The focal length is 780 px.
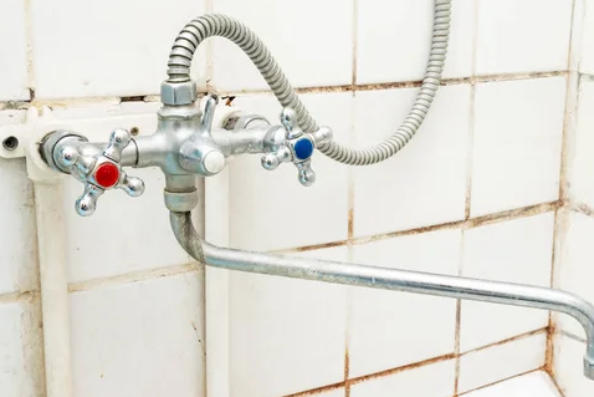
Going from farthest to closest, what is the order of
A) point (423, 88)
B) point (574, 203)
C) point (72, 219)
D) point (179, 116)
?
1. point (574, 203)
2. point (423, 88)
3. point (72, 219)
4. point (179, 116)

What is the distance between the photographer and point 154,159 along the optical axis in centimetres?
55

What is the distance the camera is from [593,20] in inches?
35.7

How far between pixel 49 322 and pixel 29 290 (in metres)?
0.03

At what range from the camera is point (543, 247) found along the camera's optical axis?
3.19 ft

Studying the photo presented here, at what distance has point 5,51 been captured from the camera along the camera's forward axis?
0.60 meters

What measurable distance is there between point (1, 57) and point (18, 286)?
0.19 metres

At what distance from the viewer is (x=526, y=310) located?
3.20ft

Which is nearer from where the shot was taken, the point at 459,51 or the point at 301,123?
the point at 301,123

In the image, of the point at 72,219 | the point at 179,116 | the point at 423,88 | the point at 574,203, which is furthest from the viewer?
the point at 574,203

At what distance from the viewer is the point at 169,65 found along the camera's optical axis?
552 millimetres

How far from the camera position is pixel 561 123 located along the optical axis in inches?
37.4

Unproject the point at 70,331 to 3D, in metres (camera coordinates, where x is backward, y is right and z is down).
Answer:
(-0.67, -0.19, 0.11)

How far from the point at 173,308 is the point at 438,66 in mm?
355

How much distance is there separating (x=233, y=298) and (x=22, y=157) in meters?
0.24

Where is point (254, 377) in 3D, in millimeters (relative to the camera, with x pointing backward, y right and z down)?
(-788, -43, 180)

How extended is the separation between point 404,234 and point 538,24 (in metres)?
0.29

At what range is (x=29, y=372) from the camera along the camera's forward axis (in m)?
0.66

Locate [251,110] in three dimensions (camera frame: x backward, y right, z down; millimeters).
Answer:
(-720, -42, -81)

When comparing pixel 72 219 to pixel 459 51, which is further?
pixel 459 51

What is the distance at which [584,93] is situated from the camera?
3.05ft

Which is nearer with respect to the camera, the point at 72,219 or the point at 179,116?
the point at 179,116

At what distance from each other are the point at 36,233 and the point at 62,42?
156mm
